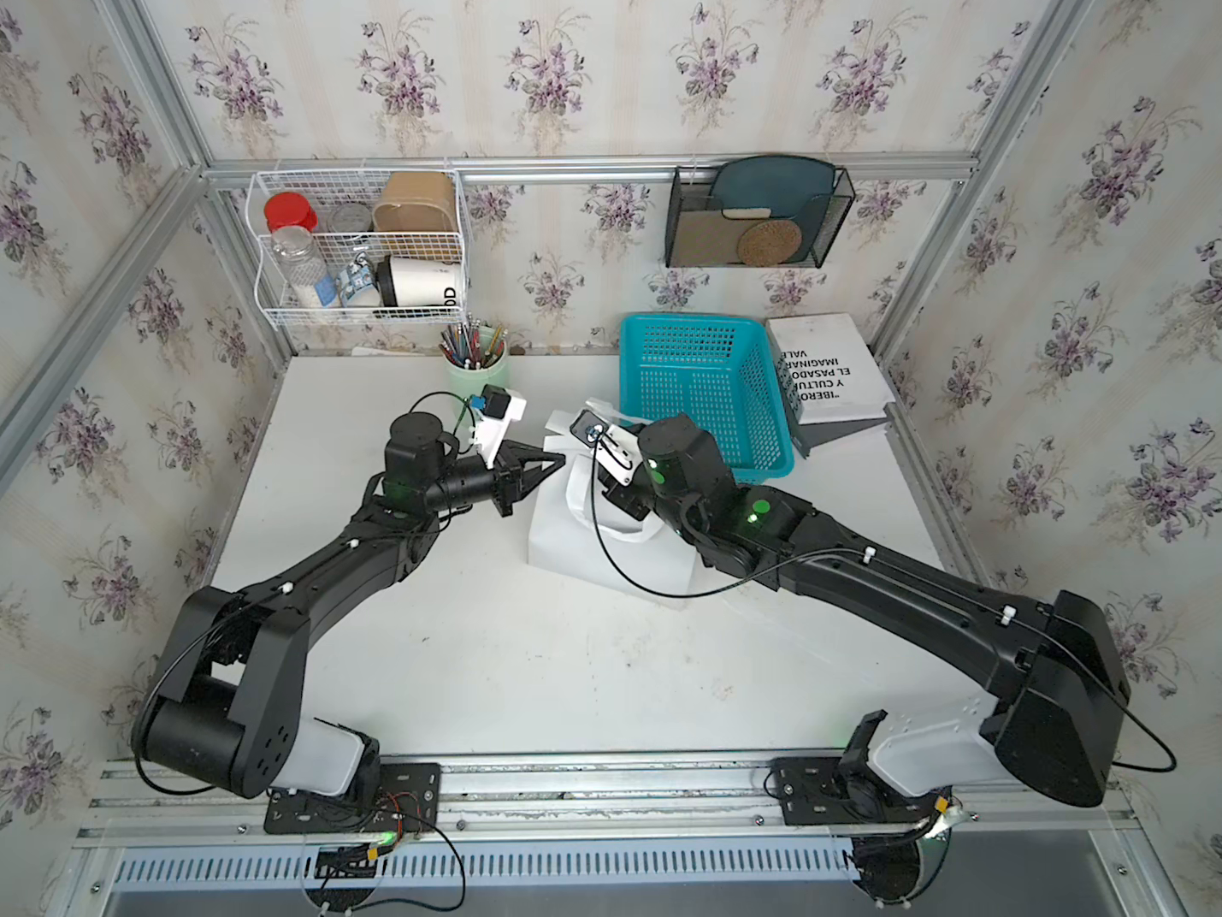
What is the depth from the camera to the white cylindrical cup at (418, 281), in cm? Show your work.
Edges: (374, 281), (461, 281)
Actual size ≈ 12.8 cm
Size in the image = 461 - 374 = 87 px
Focal length ≈ 620 px
Distance from the camera = focal length × actual size / size in the image = 620 × 12.8 / 87 = 91.2 cm
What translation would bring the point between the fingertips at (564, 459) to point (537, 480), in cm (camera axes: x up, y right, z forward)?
-2.4, -3.4, -1.7
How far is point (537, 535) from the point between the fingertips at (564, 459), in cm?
13.3
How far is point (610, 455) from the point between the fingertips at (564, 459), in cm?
17.3
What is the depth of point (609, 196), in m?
1.045
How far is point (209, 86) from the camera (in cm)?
88.6
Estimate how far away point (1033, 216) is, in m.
0.876
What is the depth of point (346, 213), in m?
0.961
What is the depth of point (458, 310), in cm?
95.7
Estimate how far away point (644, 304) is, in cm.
119.7
